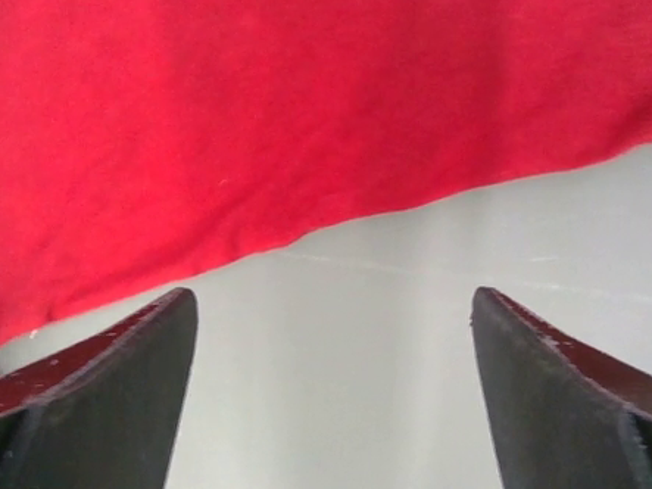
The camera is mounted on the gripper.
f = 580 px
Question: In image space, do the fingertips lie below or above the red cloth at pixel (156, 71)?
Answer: below

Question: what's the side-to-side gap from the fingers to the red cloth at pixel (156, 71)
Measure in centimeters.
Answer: 8.1 cm to the left

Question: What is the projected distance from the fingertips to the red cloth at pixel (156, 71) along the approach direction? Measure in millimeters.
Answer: 136 mm

